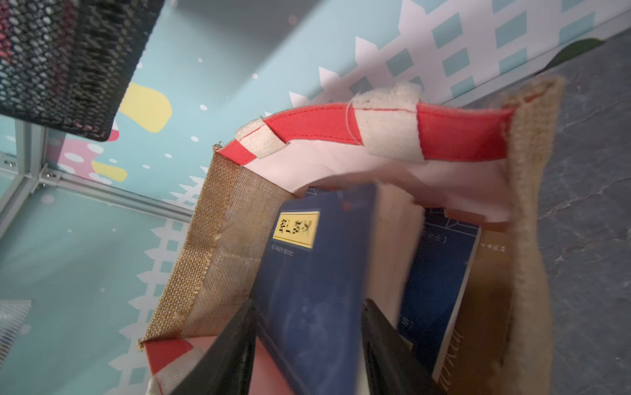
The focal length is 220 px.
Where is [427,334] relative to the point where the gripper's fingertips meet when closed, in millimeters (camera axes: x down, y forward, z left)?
(41, 56, -79)

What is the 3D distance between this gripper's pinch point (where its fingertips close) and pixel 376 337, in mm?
27

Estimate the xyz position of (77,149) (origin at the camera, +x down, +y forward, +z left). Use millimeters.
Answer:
(-82, 472, 498)

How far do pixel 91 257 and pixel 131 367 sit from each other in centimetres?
27.0

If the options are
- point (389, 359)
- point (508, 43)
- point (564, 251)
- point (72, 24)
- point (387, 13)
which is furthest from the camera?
point (508, 43)

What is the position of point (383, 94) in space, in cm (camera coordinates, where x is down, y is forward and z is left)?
(-4.5, 11.1, -3.7)

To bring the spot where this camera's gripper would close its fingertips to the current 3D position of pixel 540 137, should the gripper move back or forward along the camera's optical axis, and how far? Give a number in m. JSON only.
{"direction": "back", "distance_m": 0.023}

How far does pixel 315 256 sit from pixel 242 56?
0.27 m

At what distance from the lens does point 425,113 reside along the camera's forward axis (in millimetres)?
95

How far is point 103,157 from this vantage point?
1.619 ft

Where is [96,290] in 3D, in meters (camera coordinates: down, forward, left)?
(0.225, 0.535, 0.519)

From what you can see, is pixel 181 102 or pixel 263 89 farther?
pixel 181 102

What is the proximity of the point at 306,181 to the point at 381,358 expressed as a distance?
19.9 cm

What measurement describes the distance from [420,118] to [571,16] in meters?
0.35

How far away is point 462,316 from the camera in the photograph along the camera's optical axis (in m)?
0.15

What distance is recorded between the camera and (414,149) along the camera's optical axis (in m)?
0.11

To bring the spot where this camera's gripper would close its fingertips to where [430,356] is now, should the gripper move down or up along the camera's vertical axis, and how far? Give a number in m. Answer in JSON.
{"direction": "down", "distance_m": 0.051}

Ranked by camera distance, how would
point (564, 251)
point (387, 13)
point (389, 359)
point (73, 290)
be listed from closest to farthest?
point (389, 359)
point (564, 251)
point (387, 13)
point (73, 290)

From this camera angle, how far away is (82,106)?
14.9cm

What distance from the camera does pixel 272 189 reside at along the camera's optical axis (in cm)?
27.7

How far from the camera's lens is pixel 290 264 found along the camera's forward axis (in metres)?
0.22

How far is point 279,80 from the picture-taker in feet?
1.10

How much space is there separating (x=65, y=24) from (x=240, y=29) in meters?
0.21

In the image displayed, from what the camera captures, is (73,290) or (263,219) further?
(73,290)

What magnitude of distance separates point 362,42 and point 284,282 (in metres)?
0.29

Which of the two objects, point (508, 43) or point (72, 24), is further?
point (508, 43)

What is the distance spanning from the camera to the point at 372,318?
89 mm
